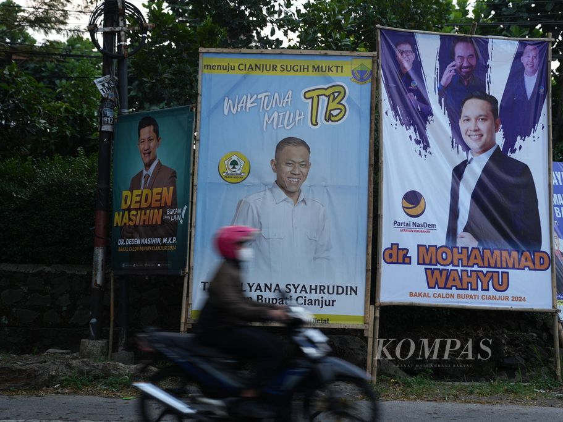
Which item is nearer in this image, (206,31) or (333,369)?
(333,369)

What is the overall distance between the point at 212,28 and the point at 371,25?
10.7 feet

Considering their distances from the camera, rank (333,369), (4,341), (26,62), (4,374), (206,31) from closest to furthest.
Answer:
(333,369), (4,374), (4,341), (206,31), (26,62)

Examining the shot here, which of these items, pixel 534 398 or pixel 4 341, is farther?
pixel 4 341

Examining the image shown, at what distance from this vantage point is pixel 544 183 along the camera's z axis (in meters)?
9.43

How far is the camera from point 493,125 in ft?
30.7

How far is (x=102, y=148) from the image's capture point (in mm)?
10102

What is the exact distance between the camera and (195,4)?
550 inches

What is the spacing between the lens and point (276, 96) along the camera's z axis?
9.16m

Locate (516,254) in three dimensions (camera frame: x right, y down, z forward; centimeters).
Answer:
(296, 55, 922)

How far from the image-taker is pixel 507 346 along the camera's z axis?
1067 centimetres

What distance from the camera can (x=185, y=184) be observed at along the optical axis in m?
9.48

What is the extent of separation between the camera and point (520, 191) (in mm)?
9356

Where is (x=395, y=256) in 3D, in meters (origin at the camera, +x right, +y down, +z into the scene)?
(1.40, 0.56, 9.02)

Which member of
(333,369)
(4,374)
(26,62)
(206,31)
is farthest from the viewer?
(26,62)

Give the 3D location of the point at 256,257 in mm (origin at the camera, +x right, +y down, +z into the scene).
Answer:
(-303, 568, 8967)

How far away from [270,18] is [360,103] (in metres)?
5.21

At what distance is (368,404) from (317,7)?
1044 cm

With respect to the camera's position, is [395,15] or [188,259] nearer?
[188,259]

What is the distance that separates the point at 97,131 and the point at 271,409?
439 inches

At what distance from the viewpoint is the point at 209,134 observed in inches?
360

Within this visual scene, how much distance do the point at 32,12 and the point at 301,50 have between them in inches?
269

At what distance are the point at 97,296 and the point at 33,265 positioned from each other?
5.88 ft
